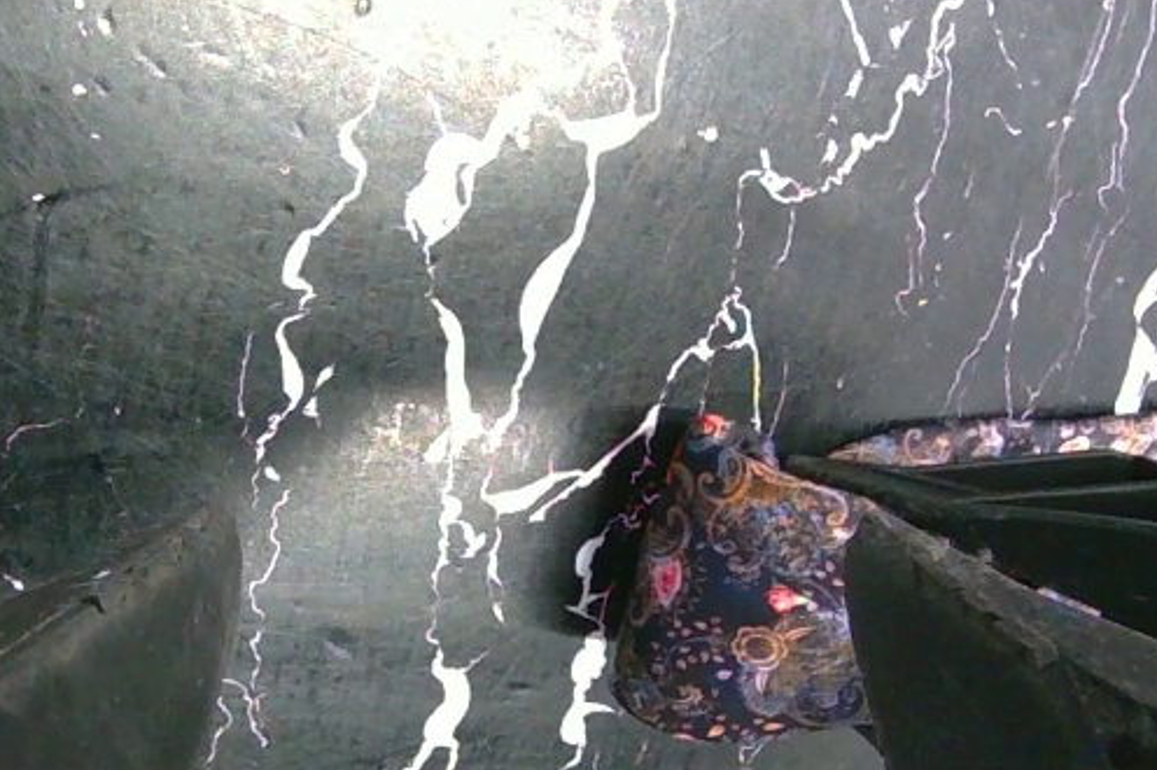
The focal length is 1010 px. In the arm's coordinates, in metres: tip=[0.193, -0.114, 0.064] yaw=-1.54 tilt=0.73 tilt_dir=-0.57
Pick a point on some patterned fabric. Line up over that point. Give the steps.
Patterned fabric: at (735, 654)
Where the gripper would land: (420, 430)
Error right in the image ≈ 0.054 m
Error up in the image ≈ -0.046 m
Image right, in the arm's axes = (cos(yaw), sin(yaw)) = (cos(-1.54), sin(-1.54)) = (0.031, -1.000)
Image up, in the arm's axes = (-sin(yaw), cos(yaw)) = (1.000, 0.031)
Move = error right × image right + error up × image up = 0.054 × (0.031, -1.000) + (-0.046) × (1.000, 0.031) = (-0.044, -0.055) m
New position = tip + move = (0.193, -0.114) + (-0.044, -0.055) = (0.149, -0.169) m
Length of the move = √((-0.044)² + (-0.055)²) = 0.070 m
Lined up before moving (within 0.02 m)? 0.070 ≥ 0.02, so no
